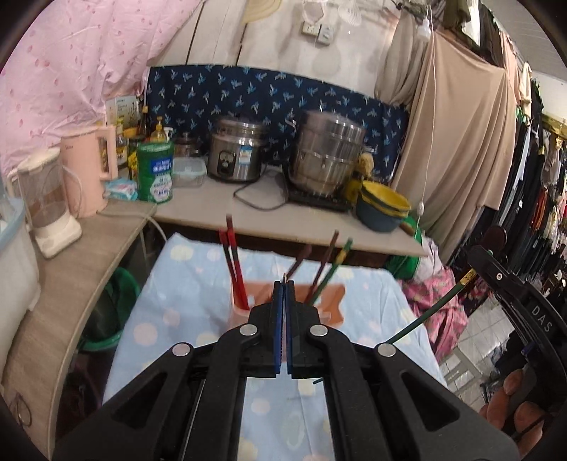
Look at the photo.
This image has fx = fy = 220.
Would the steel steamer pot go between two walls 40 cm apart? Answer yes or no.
yes

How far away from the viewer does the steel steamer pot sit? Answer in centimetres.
74.8 cm

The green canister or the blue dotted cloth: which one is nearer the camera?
the blue dotted cloth

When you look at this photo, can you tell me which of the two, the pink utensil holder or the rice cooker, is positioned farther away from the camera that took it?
the rice cooker

